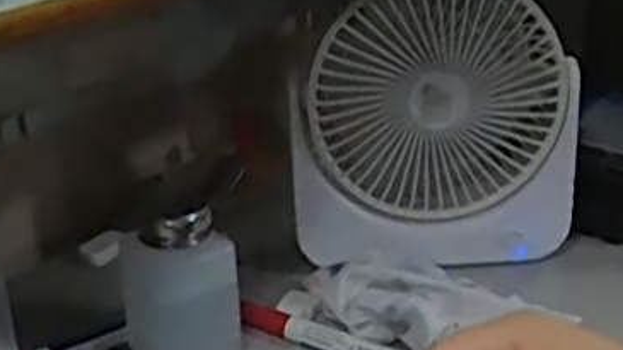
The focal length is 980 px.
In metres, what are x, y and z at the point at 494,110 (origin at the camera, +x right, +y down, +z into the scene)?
(0.121, -0.043, 0.647)

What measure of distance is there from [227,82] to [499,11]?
0.273 m

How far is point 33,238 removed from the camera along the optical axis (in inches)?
29.39

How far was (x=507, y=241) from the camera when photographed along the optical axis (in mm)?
683

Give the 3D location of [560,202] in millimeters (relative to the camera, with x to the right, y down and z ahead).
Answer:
(177, 19, 684)

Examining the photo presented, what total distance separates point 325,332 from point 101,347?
0.134 metres

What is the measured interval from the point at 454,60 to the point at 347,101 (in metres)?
0.074

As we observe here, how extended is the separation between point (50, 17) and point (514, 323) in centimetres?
20.6

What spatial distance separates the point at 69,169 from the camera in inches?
29.80

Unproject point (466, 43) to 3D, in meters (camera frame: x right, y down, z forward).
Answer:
(0.099, -0.083, 0.625)

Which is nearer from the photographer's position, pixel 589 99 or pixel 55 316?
pixel 55 316

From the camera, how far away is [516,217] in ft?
2.215

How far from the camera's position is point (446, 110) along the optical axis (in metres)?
0.639

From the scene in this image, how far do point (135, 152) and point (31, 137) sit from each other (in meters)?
0.100

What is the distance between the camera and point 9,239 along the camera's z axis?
735 millimetres

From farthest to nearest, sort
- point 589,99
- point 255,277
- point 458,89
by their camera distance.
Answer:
point 589,99
point 255,277
point 458,89

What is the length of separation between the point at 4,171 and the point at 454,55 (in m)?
0.334

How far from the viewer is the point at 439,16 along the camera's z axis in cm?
60.6

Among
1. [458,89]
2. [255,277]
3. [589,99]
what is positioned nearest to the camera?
[458,89]

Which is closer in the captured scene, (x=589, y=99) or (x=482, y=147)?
(x=482, y=147)

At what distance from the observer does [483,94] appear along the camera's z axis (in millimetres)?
641

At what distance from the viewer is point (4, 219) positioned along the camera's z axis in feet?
2.402
